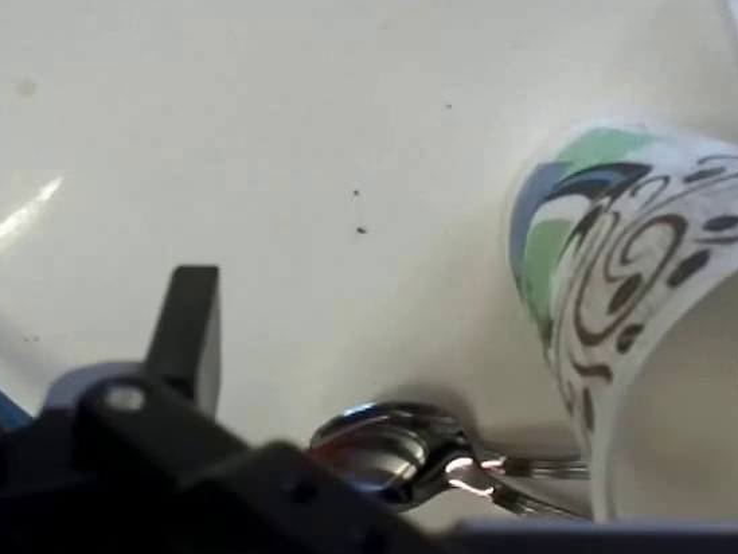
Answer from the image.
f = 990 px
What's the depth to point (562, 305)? 20.0 cm
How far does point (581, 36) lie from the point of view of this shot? 25.2 cm
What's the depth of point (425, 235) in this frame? 26.8 cm
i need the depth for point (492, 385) 28.9 cm
